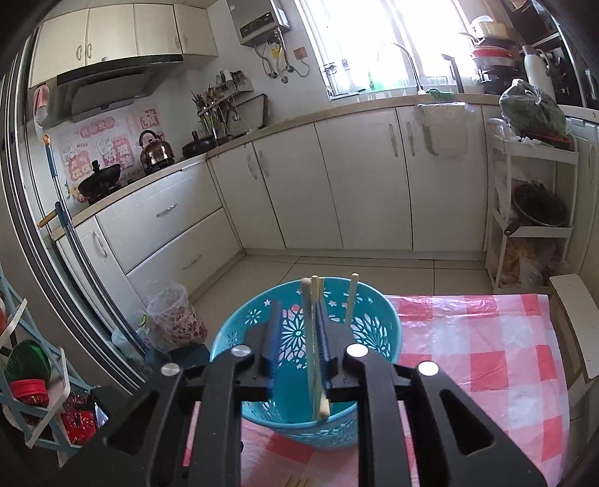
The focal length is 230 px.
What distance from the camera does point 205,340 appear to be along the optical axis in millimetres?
974

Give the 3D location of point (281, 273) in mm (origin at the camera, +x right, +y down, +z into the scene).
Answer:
(-105, 128, 1314)

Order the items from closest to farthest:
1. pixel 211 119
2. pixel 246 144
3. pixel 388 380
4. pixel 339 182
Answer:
pixel 388 380 < pixel 339 182 < pixel 246 144 < pixel 211 119

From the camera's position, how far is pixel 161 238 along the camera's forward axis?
105.5cm

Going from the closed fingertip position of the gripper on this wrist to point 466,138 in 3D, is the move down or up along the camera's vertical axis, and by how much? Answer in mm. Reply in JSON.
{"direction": "up", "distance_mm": 422}

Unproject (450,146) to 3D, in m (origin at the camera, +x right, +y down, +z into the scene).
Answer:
(0.525, -0.365, 0.616)

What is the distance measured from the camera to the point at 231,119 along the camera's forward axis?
1498 millimetres

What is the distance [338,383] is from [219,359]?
41 millimetres

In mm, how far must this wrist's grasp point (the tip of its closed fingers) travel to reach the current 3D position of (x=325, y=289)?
67

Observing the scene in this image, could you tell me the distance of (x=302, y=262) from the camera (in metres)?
1.351

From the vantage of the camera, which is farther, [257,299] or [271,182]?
[271,182]

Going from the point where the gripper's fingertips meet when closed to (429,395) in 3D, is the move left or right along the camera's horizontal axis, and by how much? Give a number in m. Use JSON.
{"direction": "right", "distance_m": 0.038}

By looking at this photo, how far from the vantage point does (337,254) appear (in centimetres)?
126.1

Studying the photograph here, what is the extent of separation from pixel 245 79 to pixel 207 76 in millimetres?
428

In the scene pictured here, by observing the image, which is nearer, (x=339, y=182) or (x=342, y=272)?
(x=339, y=182)

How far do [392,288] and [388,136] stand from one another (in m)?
0.654

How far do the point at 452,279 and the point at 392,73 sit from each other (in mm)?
1240

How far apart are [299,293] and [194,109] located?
201.6cm

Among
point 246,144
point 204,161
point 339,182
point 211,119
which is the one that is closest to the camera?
point 339,182

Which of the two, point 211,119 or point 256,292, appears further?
point 211,119

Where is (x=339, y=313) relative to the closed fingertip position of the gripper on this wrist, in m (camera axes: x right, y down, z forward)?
(0.032, 0.016, 0.057)

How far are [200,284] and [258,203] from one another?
0.593 meters

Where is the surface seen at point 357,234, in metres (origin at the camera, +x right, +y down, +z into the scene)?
(0.288, -0.084, 1.126)

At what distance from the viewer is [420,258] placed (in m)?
1.032

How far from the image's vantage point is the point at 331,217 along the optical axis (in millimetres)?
1140

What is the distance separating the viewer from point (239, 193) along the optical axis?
131.9 centimetres

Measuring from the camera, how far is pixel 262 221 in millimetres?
1362
